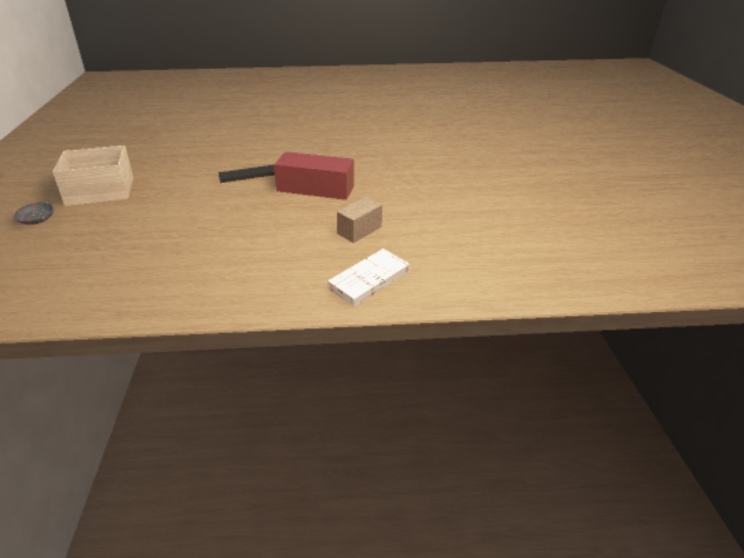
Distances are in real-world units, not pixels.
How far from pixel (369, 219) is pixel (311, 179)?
15 cm
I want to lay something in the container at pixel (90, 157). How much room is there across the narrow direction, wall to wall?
8 cm
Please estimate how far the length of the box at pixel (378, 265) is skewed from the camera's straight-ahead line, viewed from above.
44 degrees
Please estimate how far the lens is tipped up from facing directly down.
51 degrees
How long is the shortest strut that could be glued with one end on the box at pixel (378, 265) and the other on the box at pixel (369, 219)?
5 cm
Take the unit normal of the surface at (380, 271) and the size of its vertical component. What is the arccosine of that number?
1 degree
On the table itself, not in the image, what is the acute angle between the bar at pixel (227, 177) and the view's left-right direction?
20 degrees
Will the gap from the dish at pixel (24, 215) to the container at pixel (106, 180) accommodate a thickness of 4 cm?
no
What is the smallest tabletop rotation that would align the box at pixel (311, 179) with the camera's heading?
78 degrees
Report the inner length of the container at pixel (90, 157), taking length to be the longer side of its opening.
9 cm
